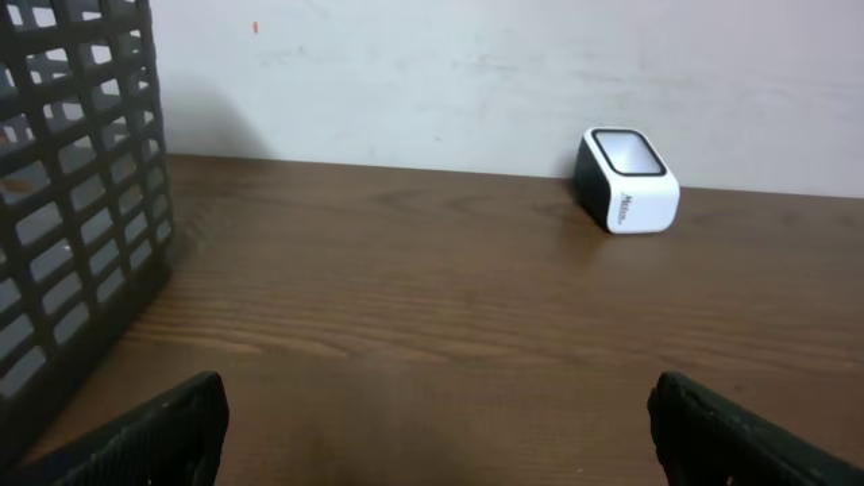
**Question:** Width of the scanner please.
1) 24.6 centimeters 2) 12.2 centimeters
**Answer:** 2

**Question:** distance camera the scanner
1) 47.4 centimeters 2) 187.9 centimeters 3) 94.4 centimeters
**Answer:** 1

